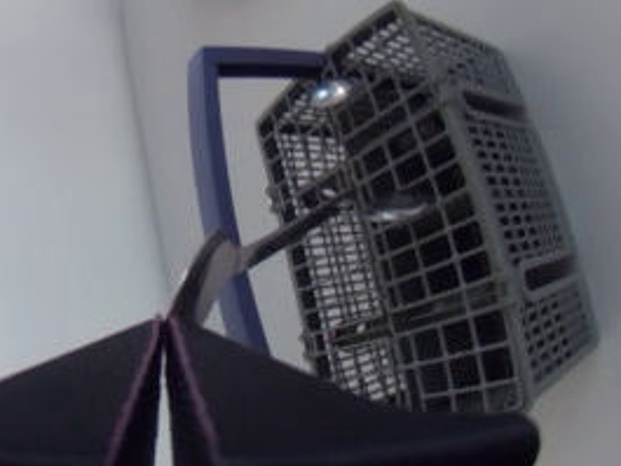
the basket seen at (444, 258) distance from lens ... 10.3 inches
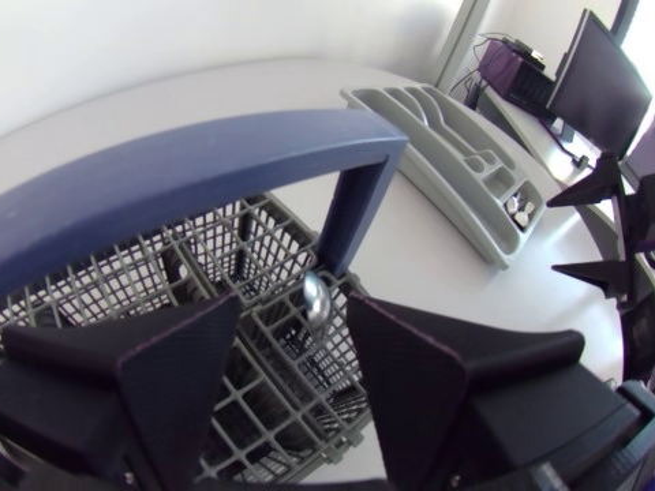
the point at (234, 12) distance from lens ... 17.6 inches
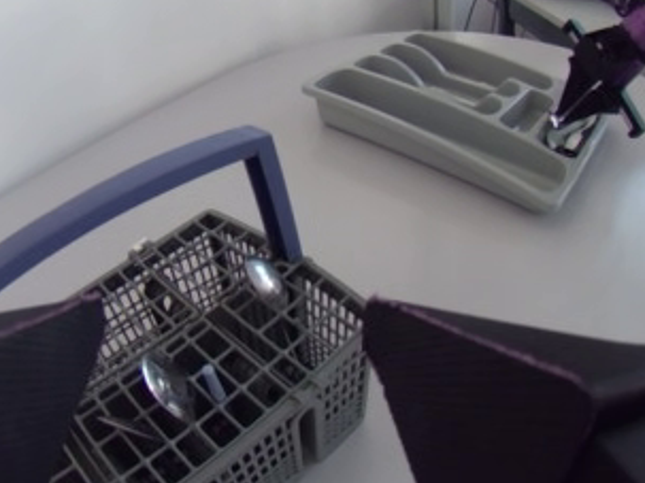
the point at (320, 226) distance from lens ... 19.2 inches
